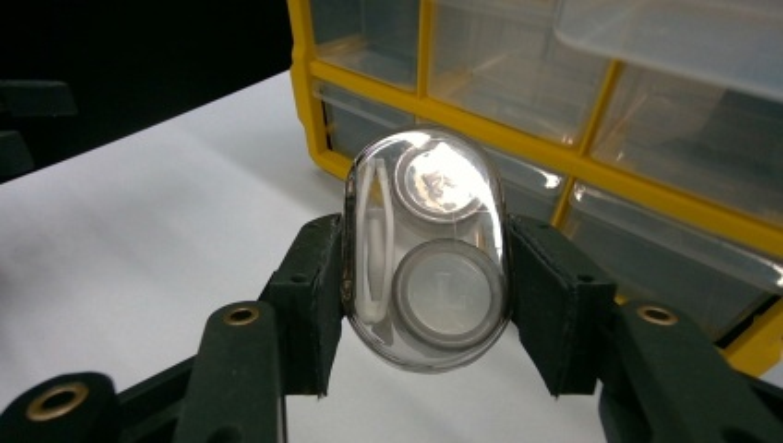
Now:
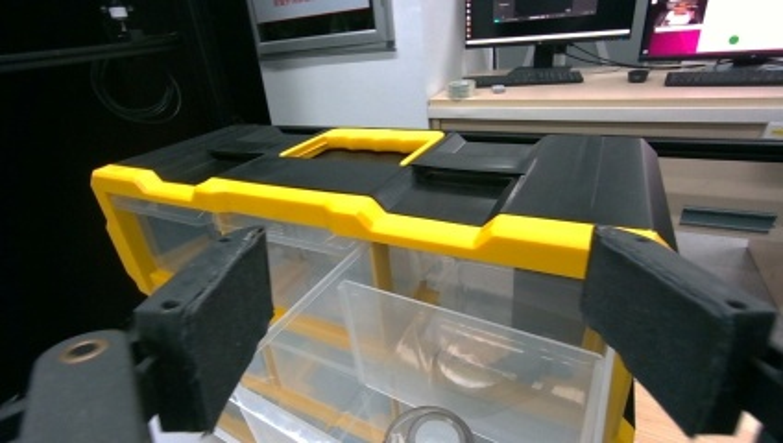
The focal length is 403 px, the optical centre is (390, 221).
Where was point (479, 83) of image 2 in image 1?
out of view
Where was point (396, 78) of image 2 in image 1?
out of view
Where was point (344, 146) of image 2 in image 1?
out of view
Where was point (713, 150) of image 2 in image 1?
out of view
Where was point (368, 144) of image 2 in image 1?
out of view
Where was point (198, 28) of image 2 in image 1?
out of view
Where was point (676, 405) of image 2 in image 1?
on the gripper
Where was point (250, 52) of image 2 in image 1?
out of view
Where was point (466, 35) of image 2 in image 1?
out of view
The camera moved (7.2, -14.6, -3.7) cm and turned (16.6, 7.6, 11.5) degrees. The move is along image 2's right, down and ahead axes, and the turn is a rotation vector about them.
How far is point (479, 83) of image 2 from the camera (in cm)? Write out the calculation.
Same point in image 1: out of view, so can't triangulate
Depth ≈ 146.3 cm
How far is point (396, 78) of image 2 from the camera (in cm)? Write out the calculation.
Same point in image 1: out of view, so can't triangulate
Depth ≈ 135.1 cm
